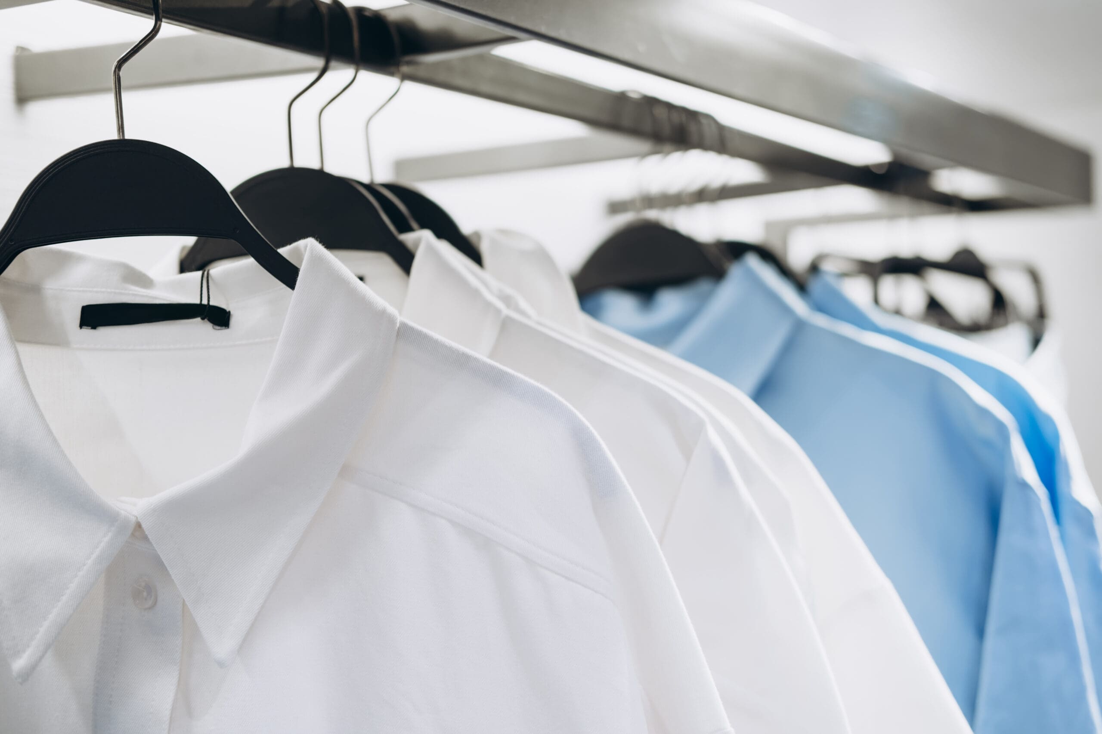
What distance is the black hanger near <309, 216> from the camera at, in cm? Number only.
75.2

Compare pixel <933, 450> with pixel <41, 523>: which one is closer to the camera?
pixel <41, 523>

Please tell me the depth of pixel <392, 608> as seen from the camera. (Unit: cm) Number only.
63.3

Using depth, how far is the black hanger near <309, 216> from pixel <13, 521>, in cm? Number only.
24.3

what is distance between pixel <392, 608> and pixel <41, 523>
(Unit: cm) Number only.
16.3

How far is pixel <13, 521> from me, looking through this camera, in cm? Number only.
59.7

